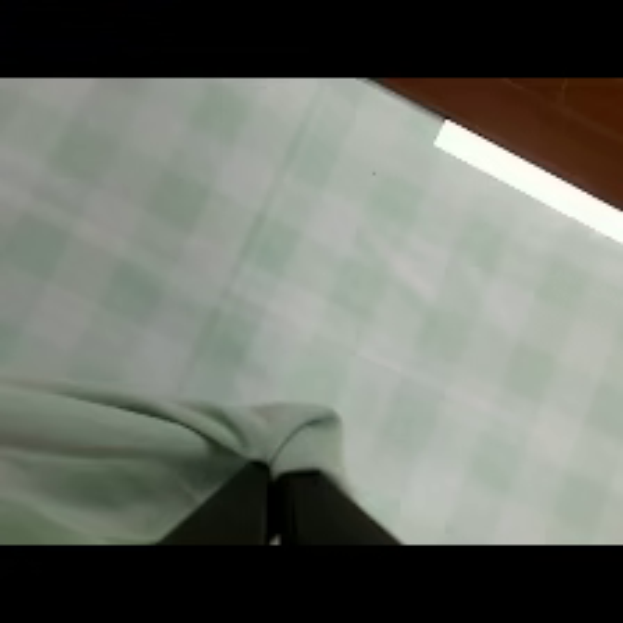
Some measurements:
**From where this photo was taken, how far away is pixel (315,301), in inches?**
20.2in

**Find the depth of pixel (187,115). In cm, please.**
51.5cm

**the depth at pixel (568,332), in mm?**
544mm

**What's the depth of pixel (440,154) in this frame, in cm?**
54.4cm

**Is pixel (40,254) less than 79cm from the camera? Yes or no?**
yes

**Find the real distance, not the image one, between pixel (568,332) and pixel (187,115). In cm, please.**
36.6cm

